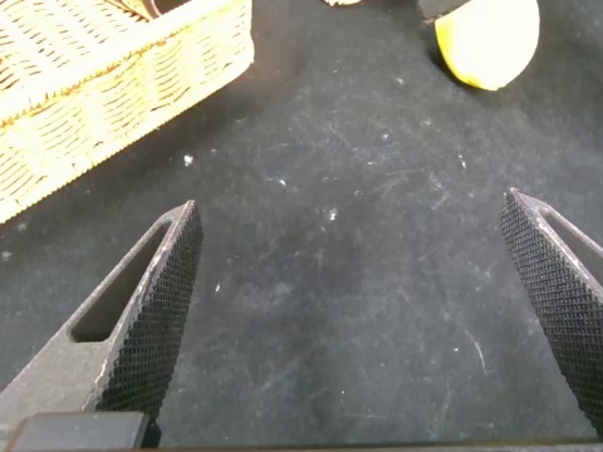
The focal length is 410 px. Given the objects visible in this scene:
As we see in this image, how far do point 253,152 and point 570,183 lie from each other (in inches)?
8.69

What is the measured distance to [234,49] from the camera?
0.810ft

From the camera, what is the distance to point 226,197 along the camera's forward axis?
0.234m

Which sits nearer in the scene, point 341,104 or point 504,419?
point 504,419

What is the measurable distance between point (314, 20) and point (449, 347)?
24.0 centimetres

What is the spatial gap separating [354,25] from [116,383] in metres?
0.297

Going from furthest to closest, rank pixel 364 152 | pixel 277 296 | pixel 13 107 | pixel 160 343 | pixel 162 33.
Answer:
pixel 364 152 > pixel 277 296 > pixel 162 33 > pixel 13 107 > pixel 160 343

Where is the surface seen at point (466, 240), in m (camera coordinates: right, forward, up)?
(0.102, 0.246, -0.009)

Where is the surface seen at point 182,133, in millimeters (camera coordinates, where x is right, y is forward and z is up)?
(-71, 245, 55)

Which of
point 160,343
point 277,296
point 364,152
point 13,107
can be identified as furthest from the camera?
point 364,152

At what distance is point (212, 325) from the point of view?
20.7 cm

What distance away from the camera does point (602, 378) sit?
76 millimetres

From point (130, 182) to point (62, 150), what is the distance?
0.121 ft

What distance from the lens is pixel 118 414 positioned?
0.205ft

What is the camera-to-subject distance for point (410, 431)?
0.659 feet

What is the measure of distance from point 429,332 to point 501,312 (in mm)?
49

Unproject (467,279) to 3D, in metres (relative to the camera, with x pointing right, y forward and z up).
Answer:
(0.099, 0.237, -0.032)

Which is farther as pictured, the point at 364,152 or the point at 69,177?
the point at 364,152

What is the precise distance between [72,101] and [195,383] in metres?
0.141

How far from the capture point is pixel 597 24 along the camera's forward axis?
34.3cm

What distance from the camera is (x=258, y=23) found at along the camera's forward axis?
28.6 cm

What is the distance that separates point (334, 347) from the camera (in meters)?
0.211

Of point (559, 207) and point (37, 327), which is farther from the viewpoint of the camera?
point (559, 207)
